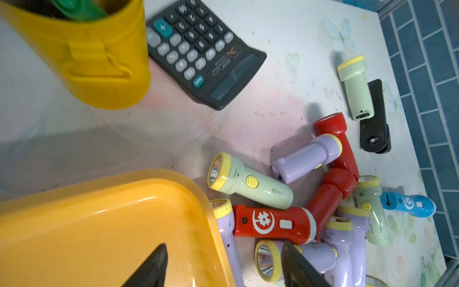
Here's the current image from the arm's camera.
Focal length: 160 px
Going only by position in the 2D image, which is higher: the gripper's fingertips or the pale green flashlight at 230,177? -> the pale green flashlight at 230,177
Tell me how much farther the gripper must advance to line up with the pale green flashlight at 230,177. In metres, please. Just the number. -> 0.093
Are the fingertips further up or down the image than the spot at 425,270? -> up
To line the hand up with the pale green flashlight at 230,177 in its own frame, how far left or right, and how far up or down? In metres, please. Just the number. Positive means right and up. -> [0.007, -0.020]
